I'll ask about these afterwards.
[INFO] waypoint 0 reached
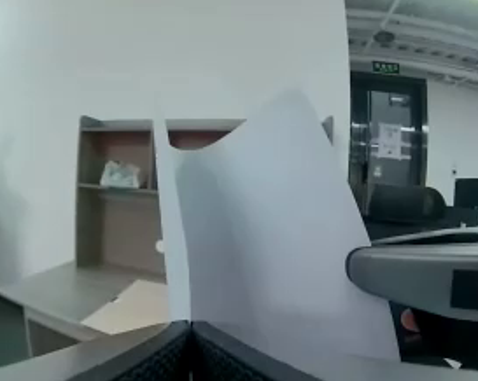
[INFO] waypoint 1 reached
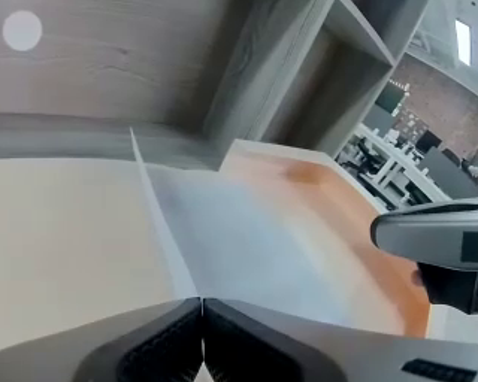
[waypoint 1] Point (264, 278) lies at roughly 0.215 m from the camera.
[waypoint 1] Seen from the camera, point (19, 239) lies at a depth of 0.116 m.
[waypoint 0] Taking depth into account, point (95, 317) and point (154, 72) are 0.905 m apart.
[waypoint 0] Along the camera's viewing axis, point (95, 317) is 0.591 m out.
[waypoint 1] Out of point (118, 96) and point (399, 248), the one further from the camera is point (118, 96).
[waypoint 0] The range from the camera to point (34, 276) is 0.730 m.
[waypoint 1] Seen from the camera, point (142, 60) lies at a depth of 0.270 m.
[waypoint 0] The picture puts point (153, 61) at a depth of 0.966 m.
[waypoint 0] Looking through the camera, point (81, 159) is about 0.880 m away.
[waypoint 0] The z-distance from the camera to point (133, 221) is 0.995 m.
